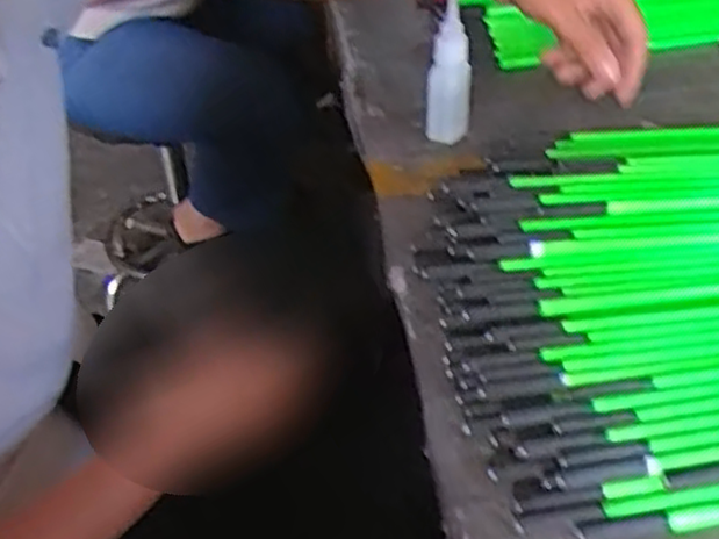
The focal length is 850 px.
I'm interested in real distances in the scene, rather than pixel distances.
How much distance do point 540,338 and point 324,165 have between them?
121.8cm

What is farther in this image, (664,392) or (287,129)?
(287,129)

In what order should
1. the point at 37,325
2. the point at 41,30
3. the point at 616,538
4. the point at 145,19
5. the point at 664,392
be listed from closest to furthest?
the point at 616,538
the point at 664,392
the point at 37,325
the point at 41,30
the point at 145,19

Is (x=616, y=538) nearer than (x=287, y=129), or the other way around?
(x=616, y=538)

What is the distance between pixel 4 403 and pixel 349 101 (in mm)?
356

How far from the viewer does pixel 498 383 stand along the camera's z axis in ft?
1.34

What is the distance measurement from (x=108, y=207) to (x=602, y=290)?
2261mm

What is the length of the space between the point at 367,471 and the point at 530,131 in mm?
478

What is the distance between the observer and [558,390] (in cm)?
40.3

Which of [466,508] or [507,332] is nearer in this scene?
[466,508]

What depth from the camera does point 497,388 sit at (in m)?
0.41

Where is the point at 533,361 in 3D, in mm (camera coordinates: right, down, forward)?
(85, 45, 417)

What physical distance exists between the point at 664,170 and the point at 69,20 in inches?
15.90

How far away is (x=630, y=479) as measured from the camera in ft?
1.20

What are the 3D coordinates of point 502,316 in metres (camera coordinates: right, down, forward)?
(0.075, 0.025, 0.448)

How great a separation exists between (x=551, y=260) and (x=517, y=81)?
0.26 m

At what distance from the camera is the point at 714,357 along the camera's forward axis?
1.363ft

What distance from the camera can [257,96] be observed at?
1.40m

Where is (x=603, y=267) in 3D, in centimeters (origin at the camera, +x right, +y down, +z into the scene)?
(13.2, -0.1, 46.7)

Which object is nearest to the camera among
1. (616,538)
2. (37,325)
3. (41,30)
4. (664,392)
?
(616,538)

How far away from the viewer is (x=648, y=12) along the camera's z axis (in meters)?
0.71

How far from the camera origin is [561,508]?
359 mm

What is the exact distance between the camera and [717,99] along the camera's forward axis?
0.63 meters
